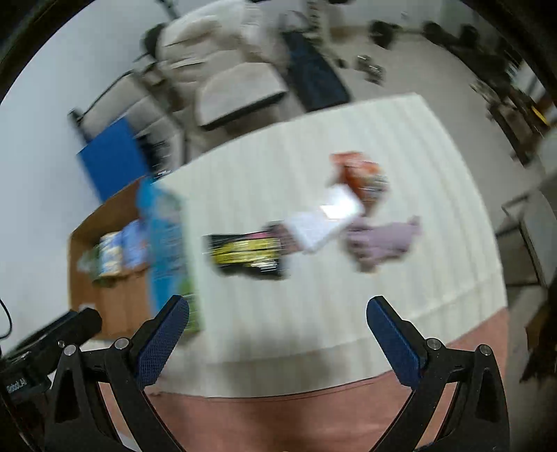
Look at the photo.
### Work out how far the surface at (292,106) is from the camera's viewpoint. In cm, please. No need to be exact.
120 centimeters

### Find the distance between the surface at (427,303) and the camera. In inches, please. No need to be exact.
10 inches

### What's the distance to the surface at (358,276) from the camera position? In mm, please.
294 millimeters

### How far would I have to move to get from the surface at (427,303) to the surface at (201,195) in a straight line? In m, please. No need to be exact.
0.44 meters

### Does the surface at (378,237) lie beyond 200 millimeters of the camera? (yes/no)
yes

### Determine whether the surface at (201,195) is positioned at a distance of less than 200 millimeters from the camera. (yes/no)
no

